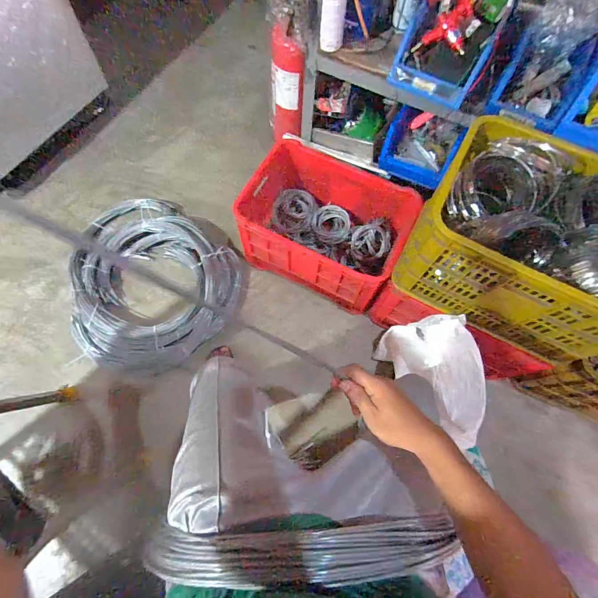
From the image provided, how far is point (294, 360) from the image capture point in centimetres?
124.4

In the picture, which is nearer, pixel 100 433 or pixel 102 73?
pixel 100 433

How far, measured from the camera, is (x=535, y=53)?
79.7cm

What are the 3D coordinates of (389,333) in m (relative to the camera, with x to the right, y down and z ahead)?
(0.315, 0.118, 1.167)

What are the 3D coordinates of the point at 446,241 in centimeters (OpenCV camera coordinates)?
(31.9, -12.5, 73.0)

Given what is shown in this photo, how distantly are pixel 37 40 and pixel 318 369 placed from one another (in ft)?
5.168

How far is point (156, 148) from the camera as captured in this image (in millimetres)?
1684

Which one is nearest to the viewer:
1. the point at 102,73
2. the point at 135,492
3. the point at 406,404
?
the point at 406,404

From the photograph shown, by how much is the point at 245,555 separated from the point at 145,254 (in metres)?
1.166

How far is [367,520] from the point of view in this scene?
1.514 ft

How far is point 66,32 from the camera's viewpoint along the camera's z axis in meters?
1.288

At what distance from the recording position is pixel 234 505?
0.466m

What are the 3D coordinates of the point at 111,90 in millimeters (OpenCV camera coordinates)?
(-837, -931, 1509)

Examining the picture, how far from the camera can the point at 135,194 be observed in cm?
170.9

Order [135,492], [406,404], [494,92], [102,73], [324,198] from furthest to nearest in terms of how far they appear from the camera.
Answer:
[102,73] > [324,198] > [135,492] > [494,92] > [406,404]

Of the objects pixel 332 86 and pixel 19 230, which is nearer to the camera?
pixel 332 86

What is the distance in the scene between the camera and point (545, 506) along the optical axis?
1300 millimetres

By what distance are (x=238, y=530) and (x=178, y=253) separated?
1113 mm

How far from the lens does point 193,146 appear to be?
1.711 meters

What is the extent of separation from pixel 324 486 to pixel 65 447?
1.041m

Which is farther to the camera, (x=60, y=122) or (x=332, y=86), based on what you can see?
(x=60, y=122)

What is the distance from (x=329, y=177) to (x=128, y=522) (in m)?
1.337

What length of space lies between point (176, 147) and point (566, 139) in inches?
62.77
